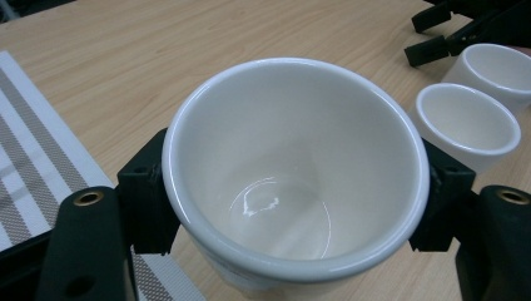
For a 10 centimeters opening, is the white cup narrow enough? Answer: yep
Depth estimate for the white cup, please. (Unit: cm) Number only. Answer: 12.3
